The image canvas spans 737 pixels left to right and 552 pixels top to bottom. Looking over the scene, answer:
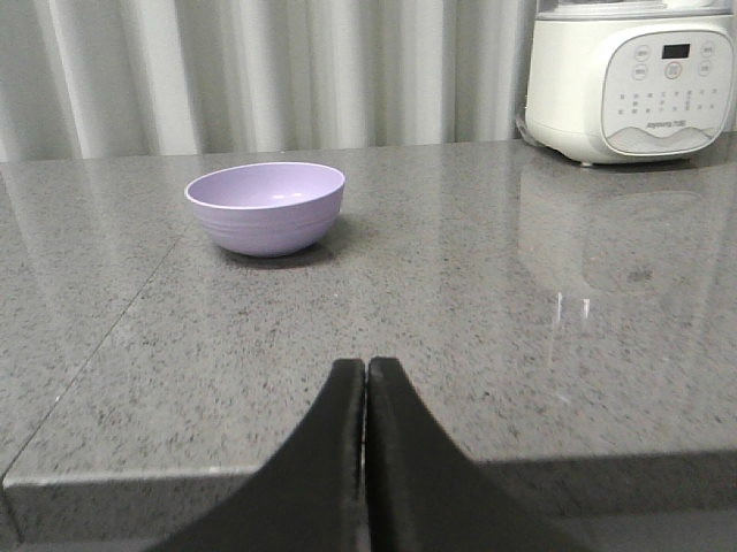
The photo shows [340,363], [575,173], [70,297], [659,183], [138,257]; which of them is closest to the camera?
[340,363]

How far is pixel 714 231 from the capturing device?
1.617 feet

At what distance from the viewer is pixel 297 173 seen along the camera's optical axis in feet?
1.764

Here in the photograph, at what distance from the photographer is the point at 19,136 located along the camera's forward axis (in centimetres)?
84.6

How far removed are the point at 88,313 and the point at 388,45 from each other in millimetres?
588

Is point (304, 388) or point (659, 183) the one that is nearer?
point (304, 388)

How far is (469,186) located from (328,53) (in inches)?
12.61

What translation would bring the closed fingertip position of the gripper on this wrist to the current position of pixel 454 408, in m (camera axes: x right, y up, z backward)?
(0.044, -0.048, -0.173)

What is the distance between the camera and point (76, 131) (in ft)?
2.910

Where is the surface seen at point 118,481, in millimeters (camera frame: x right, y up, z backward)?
(-113, -101, -260)

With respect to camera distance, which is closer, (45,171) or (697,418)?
(697,418)

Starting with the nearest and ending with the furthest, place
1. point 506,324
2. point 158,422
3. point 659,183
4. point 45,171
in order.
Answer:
point 158,422, point 506,324, point 659,183, point 45,171

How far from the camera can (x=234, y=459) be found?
0.878 feet

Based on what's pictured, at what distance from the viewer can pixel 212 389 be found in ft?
1.039

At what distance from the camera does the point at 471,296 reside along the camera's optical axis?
15.90 inches

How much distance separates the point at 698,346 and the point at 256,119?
26.48 inches

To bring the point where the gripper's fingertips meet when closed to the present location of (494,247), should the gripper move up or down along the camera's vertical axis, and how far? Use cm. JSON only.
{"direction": "up", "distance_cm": 3.8}

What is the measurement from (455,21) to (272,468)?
82.7cm

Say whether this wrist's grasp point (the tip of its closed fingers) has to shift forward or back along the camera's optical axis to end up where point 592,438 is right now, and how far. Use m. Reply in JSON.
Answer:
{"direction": "forward", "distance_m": 0.151}

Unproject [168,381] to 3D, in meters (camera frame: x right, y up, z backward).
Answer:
(-0.113, -0.070, -0.325)

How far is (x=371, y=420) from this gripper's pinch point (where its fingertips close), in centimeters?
2.5

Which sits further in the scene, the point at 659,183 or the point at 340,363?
the point at 659,183

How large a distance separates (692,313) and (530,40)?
0.560 metres

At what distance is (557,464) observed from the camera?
0.263m

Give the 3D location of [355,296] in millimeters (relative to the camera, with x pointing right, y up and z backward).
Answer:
(-9, -28, -411)

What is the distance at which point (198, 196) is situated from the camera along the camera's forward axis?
48.9 centimetres

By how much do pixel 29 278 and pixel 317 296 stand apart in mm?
239
